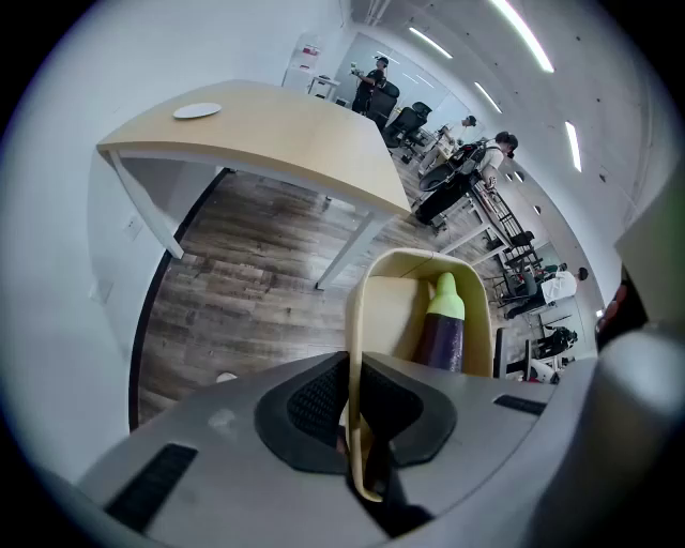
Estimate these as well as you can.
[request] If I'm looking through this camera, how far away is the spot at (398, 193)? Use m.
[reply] approx. 0.427 m
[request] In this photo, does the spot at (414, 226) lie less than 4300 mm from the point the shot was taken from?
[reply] yes
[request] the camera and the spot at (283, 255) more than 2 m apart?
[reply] no
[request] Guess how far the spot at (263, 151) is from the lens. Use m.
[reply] approx. 0.269 m
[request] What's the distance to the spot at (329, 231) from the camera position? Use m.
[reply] approx. 1.194 m
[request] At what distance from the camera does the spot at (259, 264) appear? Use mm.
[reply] approx. 872 mm
